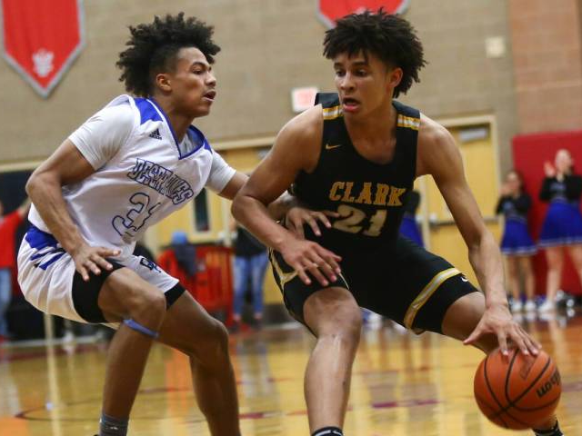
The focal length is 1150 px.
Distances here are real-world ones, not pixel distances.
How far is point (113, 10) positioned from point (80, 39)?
0.64 meters

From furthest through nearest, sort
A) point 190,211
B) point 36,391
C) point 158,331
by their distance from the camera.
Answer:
point 190,211
point 36,391
point 158,331

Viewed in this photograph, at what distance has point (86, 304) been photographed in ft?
15.1

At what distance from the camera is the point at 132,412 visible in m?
6.92

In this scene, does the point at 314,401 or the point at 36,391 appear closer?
the point at 314,401

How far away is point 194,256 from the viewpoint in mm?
14543

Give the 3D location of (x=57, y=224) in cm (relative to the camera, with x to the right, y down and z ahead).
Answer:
(-93, 3, 457)

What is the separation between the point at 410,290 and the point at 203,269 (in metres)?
10.2

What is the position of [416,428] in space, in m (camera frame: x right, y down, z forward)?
(0.60, 1.01, 5.54)

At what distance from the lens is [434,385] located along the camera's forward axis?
729 centimetres

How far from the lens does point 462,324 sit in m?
4.40

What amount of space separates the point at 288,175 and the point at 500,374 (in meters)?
1.08

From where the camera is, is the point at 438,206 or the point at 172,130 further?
the point at 438,206

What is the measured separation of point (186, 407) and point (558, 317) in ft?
21.5

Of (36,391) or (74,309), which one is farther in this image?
(36,391)

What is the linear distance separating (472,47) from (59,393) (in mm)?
8378

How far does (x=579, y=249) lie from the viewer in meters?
13.7

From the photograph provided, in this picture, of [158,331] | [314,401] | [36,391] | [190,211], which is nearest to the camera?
[314,401]

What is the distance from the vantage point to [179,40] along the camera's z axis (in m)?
5.15

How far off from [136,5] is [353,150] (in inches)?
473

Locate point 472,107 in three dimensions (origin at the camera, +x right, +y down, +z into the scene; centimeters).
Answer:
(235, -143, 1490)

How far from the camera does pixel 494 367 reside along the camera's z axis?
161 inches

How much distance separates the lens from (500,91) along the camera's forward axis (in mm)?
14805
